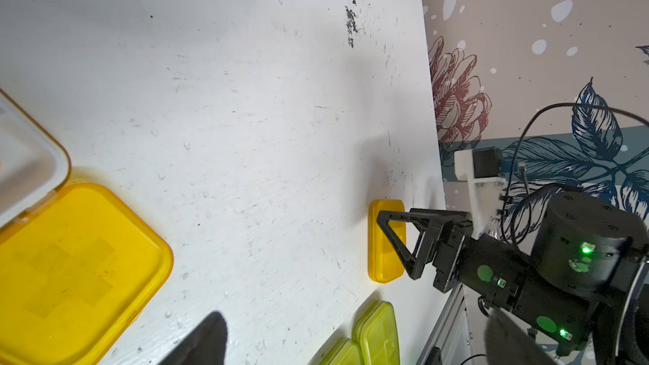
**To grab the open yellow pillbox at [49, 280], do I steer left or right?**
Left, no doubt.

**How far must the end effector move forward until its tips are level with the open yellow pillbox at [49, 280]? [m]**
About 0.039 m along the axis.

